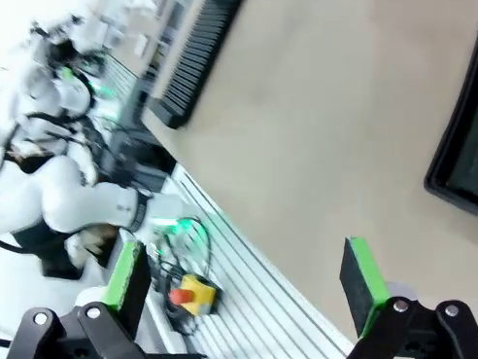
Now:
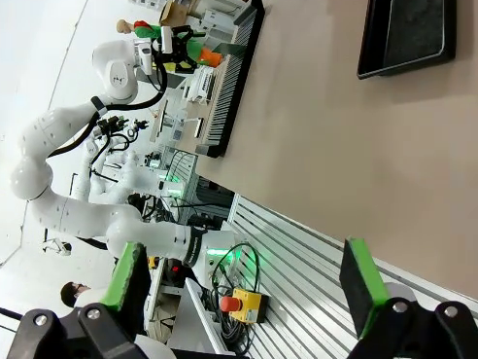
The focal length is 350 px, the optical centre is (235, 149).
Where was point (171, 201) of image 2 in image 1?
[104, 123]
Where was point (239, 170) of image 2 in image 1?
[207, 161]
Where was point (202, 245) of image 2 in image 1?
[147, 213]
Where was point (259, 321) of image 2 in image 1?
[210, 313]
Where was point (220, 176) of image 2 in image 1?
[178, 150]
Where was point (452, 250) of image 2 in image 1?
out of view
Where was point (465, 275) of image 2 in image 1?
out of view
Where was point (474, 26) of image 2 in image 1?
out of view
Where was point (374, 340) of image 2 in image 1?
on the gripper
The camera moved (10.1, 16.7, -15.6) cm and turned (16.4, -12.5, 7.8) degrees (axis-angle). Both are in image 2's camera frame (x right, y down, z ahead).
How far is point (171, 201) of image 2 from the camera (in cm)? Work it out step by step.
In image 1: (104, 123)
Lens distortion: too large to triangulate
Estimated depth: about 218.3 cm
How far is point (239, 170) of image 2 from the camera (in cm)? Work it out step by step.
In image 1: (207, 161)
Lens distortion: small
With the camera's turn undone = (207, 161) rotated by (-16.4, 12.5, -7.8) degrees = (294, 264)
Shift in y = 264 - 170 = 94 px
Pixels from centre = 264 - 149 = 115 px
Depth = (focal length * move down - pixels from centre * move ahead) / shift = (350 * 16.7 - 115 * (-15.6)) / 94 = (5845 - (-1794)) / 94 = 7639 / 94 = 81.3 cm
